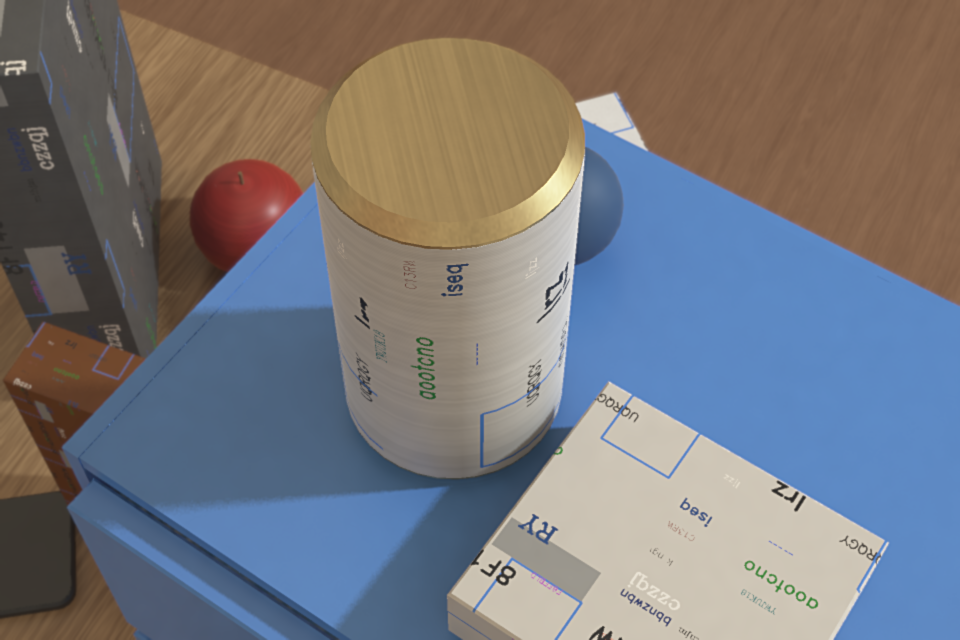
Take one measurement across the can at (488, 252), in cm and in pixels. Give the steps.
Actual span ~ 6.4 cm
Edge pixels: (328, 275), (576, 240)
Span in the image = sqrt((576 - 328)**2 + (275 - 240)**2) = 250 px
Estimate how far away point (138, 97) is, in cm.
95.1
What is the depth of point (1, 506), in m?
0.869
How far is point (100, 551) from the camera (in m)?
0.450
